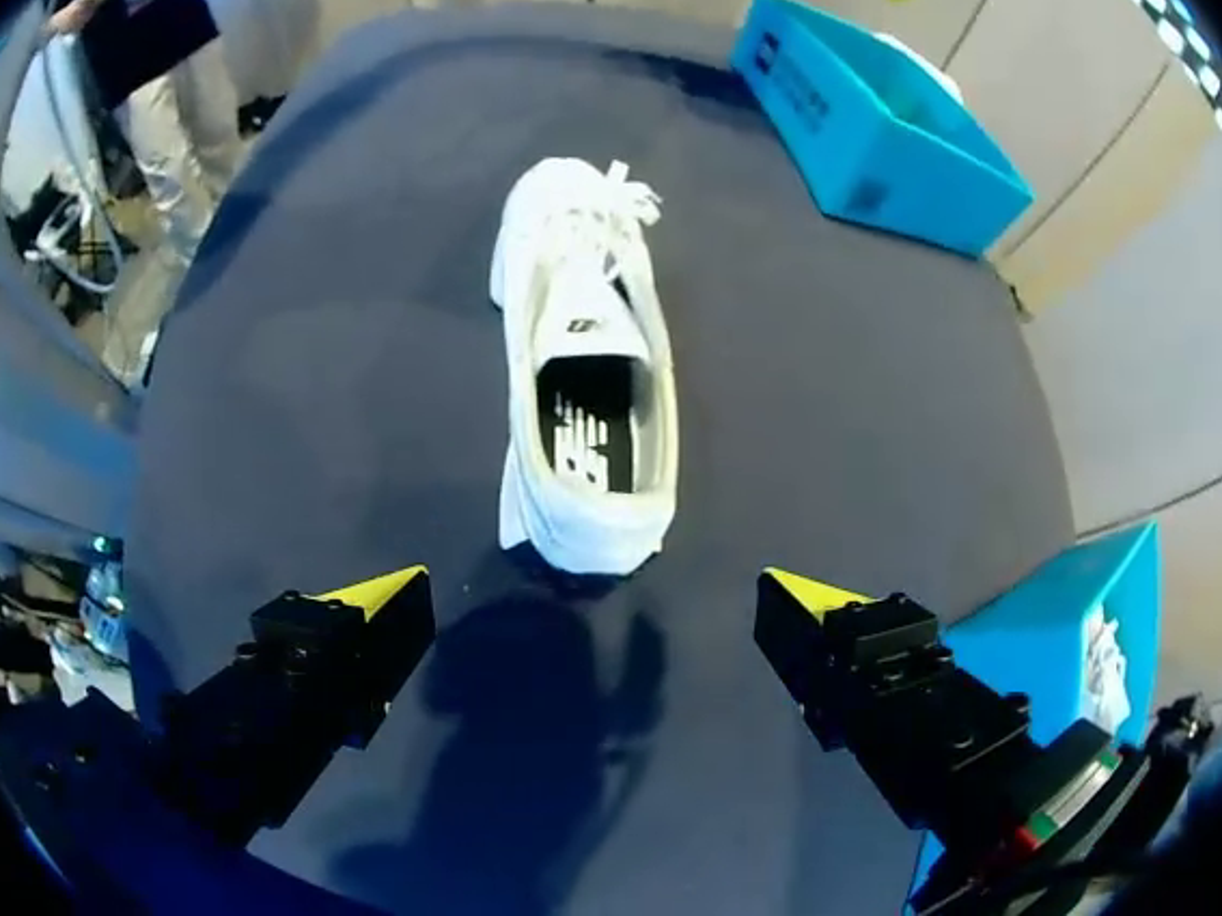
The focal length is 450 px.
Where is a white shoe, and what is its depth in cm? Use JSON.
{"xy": [554, 253], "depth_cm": 21.8}
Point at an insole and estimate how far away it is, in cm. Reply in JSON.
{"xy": [589, 389], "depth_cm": 22.4}
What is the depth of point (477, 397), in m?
0.28
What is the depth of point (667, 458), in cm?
20.6
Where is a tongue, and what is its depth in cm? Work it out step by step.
Position in the image: (589, 322)
Opposite edges: (540, 321), (633, 317)
Span in pixels = sqrt((633 - 540)^2 + (321 - 317)^2) = 93 px
Actual span ≈ 4.2 cm
Distance from the camera = focal length * actual span / span in pixels = 450 * 4.2 / 93 = 20.3 cm
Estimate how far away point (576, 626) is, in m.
0.24
